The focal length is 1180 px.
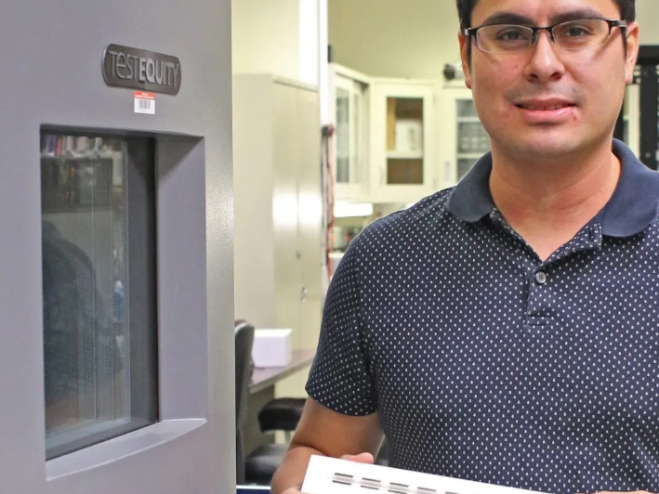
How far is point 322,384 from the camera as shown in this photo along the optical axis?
53.7 inches

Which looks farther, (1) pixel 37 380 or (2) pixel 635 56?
(2) pixel 635 56

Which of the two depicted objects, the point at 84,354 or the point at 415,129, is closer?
the point at 84,354

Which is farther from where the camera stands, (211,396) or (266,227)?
(266,227)

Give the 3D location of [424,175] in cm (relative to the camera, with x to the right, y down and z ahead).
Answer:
(61, -47, 764)

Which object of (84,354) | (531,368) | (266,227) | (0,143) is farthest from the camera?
(266,227)

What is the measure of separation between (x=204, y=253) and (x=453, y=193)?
41 cm

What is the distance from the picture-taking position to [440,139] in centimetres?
772

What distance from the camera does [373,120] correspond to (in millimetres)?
7354

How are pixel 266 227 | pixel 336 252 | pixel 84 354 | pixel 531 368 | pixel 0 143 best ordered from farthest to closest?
pixel 336 252
pixel 266 227
pixel 531 368
pixel 84 354
pixel 0 143

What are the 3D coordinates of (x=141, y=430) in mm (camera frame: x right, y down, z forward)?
(-158, 154, 993)

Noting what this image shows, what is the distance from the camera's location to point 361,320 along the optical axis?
1.33 m

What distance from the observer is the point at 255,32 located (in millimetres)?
5764

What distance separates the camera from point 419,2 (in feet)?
26.9

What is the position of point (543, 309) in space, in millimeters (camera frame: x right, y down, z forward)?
(224, 66, 1230)

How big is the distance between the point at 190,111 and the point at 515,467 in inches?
19.9

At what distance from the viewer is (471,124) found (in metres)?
7.76

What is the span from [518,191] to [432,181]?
642 cm

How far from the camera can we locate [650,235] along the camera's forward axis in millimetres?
1245

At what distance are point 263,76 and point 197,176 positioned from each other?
4.07 meters

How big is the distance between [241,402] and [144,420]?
2.58m

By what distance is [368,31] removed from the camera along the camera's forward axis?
8.27 meters

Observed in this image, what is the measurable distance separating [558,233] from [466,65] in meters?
0.21
